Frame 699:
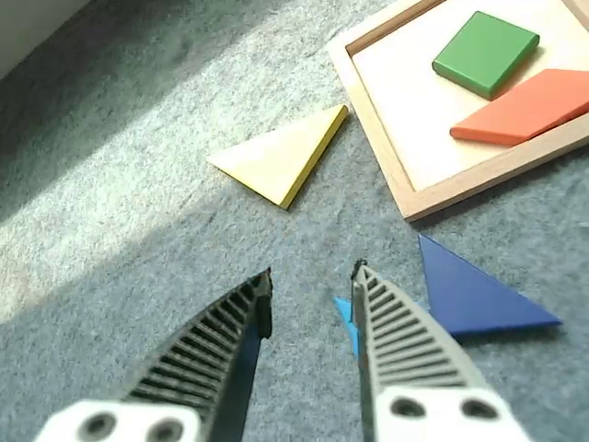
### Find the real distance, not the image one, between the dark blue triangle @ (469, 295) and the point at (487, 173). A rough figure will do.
55 mm

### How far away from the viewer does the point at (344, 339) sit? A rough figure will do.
203 mm

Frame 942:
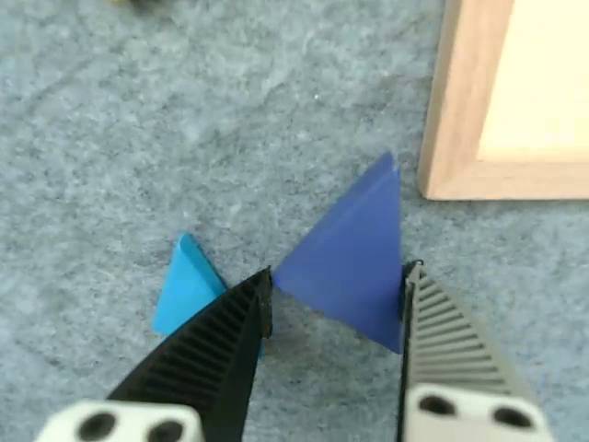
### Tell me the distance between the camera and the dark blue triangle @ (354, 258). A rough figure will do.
110 mm

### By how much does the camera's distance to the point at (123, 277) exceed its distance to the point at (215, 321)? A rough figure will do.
20 mm

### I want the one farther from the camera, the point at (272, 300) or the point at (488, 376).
the point at (272, 300)

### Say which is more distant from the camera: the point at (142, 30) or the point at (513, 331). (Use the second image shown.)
the point at (513, 331)

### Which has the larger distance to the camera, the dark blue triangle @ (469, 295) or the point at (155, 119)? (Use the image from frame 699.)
the point at (155, 119)

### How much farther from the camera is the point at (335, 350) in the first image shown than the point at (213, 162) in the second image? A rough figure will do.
102 mm

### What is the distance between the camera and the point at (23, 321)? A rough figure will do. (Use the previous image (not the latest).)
311 mm

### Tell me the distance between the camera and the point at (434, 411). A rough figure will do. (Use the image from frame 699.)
73 mm

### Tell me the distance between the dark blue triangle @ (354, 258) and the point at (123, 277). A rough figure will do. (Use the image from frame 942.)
67 mm

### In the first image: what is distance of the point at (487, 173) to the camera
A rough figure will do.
187 mm

